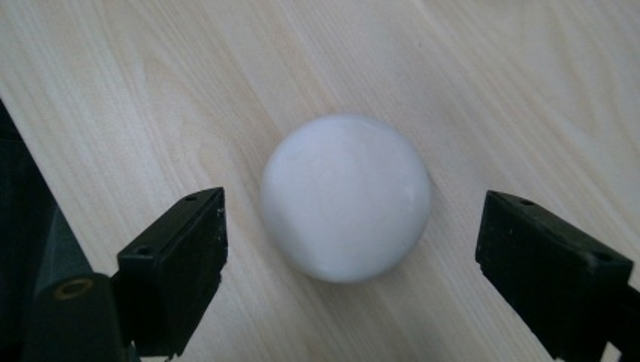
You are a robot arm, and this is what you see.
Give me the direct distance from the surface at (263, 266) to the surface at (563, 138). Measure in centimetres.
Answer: Estimated: 15.8cm.
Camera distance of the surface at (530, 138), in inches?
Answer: Maybe 6.3in.
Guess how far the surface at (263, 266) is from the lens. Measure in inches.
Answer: About 6.0in.
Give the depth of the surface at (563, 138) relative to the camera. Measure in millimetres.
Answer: Somewhere near 160mm.
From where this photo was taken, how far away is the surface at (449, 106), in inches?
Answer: Maybe 6.3in.
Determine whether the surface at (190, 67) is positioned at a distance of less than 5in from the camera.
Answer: no
